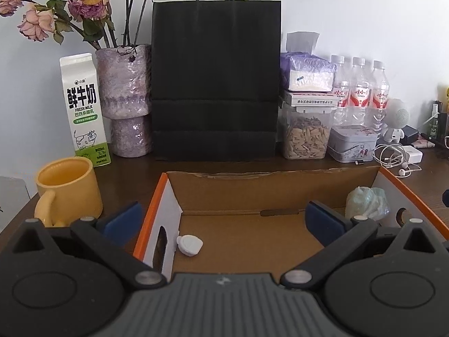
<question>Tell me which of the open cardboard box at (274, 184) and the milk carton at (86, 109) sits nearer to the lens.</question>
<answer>The open cardboard box is nearer.</answer>
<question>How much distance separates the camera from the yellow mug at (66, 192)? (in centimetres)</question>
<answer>Its depth is about 28.4 centimetres.</answer>
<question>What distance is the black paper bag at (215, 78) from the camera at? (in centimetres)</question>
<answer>Looks like 48.2 centimetres.</answer>
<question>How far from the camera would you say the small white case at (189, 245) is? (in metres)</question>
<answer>I'd estimate 0.285 metres.</answer>
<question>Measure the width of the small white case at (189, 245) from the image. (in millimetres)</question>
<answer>Probably around 31 millimetres.</answer>
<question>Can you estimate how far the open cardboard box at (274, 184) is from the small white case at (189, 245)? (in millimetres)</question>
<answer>Estimated: 140 millimetres.</answer>
